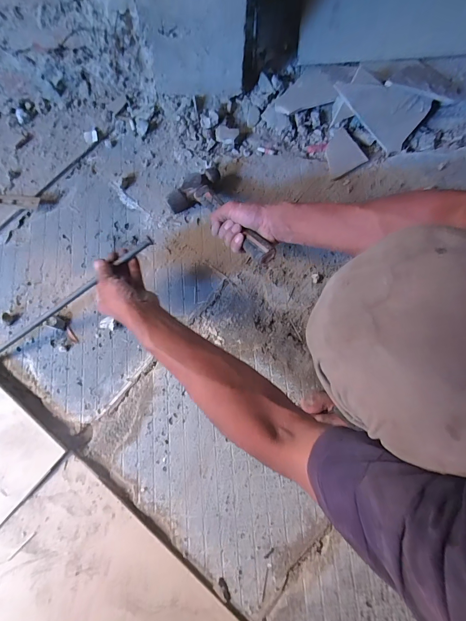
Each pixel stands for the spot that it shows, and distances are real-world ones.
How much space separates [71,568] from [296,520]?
353 mm

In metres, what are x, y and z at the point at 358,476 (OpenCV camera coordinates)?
(0.088, 0.117, 0.222)

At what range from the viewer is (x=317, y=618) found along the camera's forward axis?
47.8 centimetres

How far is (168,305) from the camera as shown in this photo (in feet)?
1.92

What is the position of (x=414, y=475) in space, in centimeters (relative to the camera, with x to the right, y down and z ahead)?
(11.4, 10.3, 19.8)

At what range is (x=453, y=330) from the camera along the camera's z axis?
0.483ft

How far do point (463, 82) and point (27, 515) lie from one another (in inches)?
46.30

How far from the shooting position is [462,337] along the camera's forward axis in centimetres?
14.7

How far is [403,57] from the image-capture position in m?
0.70

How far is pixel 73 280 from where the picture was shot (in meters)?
0.59

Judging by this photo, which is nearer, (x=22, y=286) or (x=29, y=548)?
(x=29, y=548)

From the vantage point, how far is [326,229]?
460 mm

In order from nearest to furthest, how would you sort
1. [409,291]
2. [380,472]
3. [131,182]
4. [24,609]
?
[409,291] → [380,472] → [24,609] → [131,182]

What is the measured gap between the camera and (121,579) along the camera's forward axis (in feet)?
1.57

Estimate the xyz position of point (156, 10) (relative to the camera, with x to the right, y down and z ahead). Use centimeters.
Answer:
(-12.5, -48.7, 51.1)

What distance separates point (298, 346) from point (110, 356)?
0.34m

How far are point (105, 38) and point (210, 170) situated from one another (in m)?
0.29

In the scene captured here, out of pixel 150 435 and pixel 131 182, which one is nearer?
pixel 150 435

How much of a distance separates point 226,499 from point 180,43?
795mm

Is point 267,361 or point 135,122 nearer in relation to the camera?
point 267,361

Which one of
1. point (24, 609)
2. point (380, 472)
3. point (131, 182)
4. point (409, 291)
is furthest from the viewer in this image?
point (131, 182)

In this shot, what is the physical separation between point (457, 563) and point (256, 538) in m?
0.43

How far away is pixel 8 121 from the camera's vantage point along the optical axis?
25.25 inches
